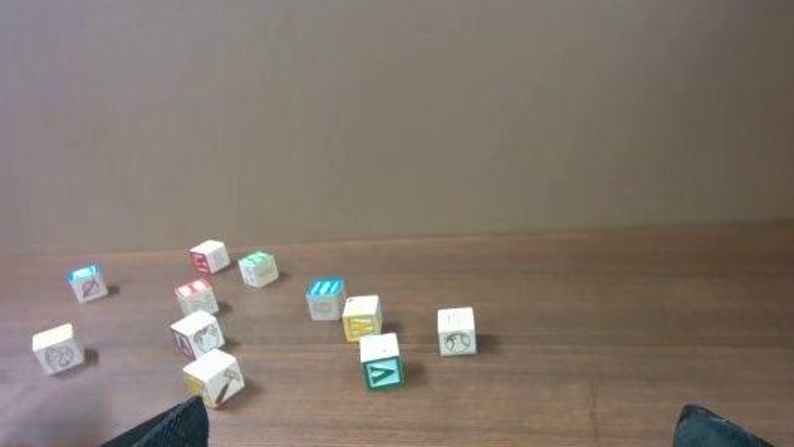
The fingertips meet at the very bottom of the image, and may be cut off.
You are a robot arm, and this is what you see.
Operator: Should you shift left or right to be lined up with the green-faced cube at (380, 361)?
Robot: Left.
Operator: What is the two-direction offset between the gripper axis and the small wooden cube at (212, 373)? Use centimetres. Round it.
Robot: Left by 18 centimetres, down by 17 centimetres.
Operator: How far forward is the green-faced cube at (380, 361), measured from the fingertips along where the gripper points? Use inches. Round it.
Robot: 9 inches.
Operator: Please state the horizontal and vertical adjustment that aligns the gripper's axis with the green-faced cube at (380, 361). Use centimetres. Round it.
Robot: Left by 5 centimetres, down by 16 centimetres.
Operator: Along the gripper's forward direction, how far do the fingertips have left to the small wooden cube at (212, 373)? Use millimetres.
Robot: 223 millimetres.
